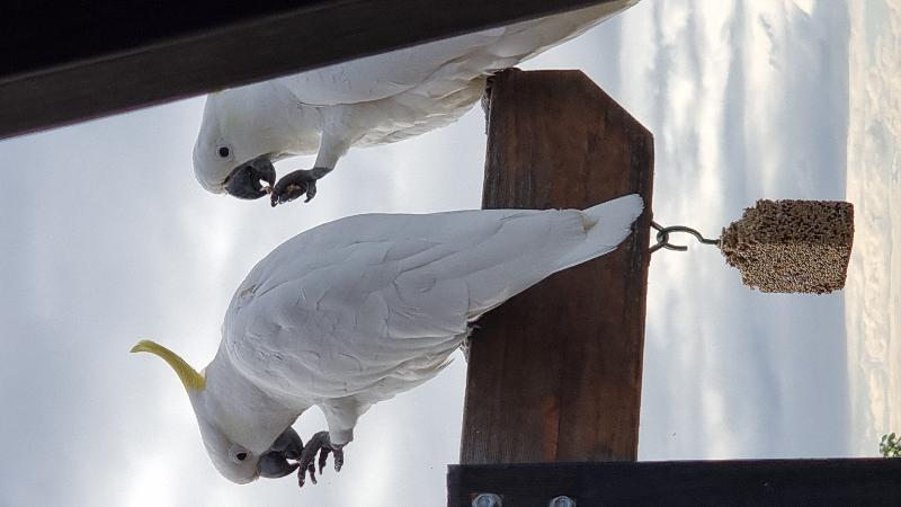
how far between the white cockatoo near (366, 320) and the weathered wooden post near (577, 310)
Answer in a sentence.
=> The distance is about 7.3 in.
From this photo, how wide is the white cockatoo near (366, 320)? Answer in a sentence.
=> My estimate is 6.4 in.
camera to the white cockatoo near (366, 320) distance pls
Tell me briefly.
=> Around 46.8 in.
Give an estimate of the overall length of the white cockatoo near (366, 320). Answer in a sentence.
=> I make the white cockatoo near (366, 320) about 17.2 in.
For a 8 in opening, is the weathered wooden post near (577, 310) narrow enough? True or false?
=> true
